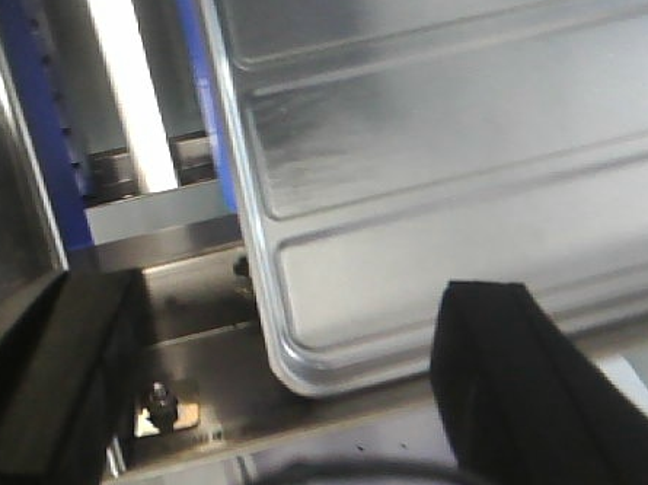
**Which sits in front relative to the camera, the spot at (80, 450) or the spot at (348, 345)?**
The spot at (80, 450)

**Kindly provide the distance between the spot at (348, 345) and the spot at (83, 246). Report lengths in mm.**
~81 mm

**distance from camera to the spot at (54, 241) (mm)?**
~171 mm

**I'm trying to figure out if the spot at (42, 198) or the spot at (83, 246) is closer to the camera. Which?**
The spot at (42, 198)

**Work out how far the spot at (251, 318) is from the camera's viewpoint. Report lengths in mm.**
~220 mm

**Estimate the distance from the camera to the spot at (609, 99). Report lengths in mm.**
~200 mm

**How distant is the spot at (80, 450) from the spot at (251, 318) (mm)?**
~130 mm

**Based on this photo, what's the distance between the spot at (54, 241) and the spot at (609, 99) (mm)?**
~151 mm

